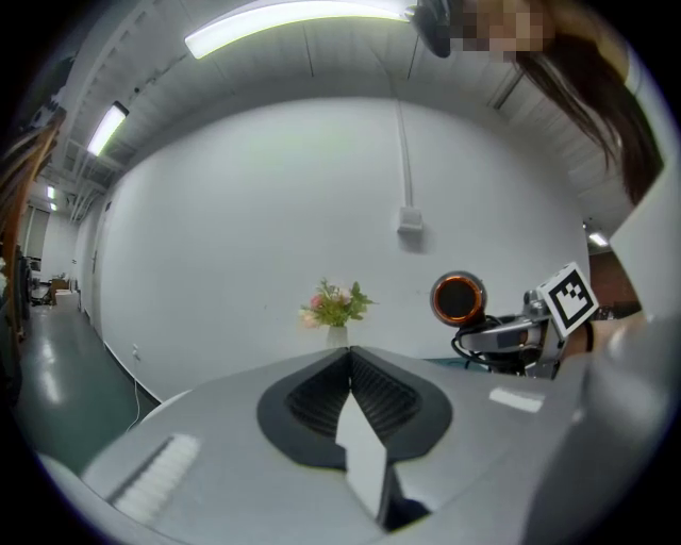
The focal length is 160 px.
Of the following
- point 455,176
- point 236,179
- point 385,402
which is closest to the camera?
point 385,402

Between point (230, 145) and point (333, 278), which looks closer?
point (333, 278)

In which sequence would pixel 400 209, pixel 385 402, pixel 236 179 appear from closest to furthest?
pixel 385 402 < pixel 400 209 < pixel 236 179

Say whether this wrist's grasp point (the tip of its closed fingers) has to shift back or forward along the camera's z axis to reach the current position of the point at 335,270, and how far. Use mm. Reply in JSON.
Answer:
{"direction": "forward", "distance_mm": 463}

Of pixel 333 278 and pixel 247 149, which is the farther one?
pixel 247 149

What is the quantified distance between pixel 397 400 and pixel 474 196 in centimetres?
86.5

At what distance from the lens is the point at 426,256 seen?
0.560m

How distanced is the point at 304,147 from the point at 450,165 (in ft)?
2.276

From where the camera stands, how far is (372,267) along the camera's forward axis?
1.860ft

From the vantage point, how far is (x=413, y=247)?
56.6 centimetres

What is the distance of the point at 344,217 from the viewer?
591 mm

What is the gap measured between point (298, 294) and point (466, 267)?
66.4 cm

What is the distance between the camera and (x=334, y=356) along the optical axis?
0.319 ft

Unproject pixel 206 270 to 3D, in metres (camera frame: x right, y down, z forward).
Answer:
(-0.616, 0.003, 0.606)

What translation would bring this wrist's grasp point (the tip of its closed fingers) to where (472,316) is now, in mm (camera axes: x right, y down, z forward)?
(188, 16, 85)

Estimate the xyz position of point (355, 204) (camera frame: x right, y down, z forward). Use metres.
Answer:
(0.054, -0.254, 0.594)

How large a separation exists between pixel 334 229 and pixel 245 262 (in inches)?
15.23

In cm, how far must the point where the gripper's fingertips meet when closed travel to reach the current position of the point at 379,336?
48.4

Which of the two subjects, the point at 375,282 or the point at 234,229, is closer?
the point at 375,282

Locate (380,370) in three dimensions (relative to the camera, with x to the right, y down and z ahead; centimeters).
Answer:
(2.0, 5.3, 7.5)

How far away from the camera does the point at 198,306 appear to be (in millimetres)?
592

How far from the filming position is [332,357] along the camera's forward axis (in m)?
0.096

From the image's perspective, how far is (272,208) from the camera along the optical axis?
2.016ft

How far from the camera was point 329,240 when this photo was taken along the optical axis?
0.586m

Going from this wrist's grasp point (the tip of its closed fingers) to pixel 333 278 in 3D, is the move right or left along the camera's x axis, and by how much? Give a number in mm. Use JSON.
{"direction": "left", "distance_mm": 38}

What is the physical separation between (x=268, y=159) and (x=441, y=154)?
0.830 meters

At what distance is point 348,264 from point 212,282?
0.605 metres
